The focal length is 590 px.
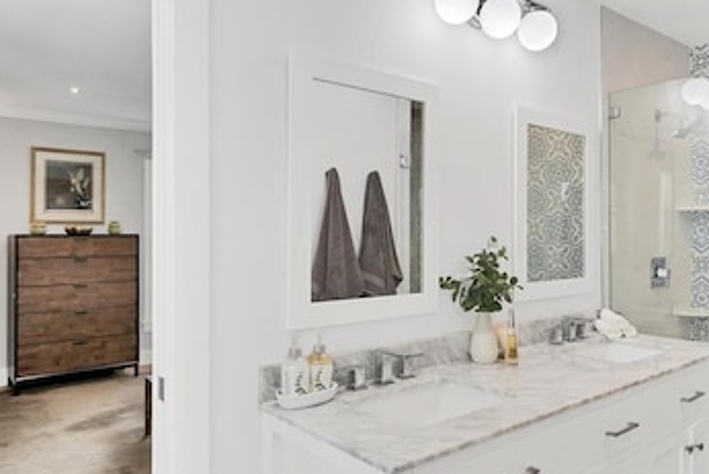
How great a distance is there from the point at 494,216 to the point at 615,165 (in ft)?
3.05

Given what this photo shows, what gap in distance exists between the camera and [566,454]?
158 cm

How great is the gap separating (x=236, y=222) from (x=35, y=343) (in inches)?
166

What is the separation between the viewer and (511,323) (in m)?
2.22

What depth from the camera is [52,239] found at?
5.09 m

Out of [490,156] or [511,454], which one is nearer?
[511,454]

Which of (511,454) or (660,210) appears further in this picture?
(660,210)

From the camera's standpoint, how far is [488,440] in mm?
1369

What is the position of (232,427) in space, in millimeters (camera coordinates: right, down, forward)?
(-323, 515, 1589)

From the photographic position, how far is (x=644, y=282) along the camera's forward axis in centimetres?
280

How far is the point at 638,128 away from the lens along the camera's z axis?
2805 millimetres

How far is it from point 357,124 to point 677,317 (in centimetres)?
198

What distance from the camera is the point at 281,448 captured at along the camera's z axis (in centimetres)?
161

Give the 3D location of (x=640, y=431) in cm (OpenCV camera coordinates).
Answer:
(93, 63, 184)

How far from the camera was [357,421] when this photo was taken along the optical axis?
1.49m

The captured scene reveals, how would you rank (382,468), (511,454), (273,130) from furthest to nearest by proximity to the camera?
(273,130)
(511,454)
(382,468)

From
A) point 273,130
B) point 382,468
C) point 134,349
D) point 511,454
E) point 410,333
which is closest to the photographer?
point 382,468

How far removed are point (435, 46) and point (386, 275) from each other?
2.81 ft

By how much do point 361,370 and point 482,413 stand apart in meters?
0.42

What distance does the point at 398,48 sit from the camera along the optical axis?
79.0 inches

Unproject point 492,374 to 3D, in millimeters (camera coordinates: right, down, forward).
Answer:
(475, 468, 1954)

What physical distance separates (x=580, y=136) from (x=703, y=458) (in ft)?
4.73

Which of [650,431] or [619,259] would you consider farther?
[619,259]
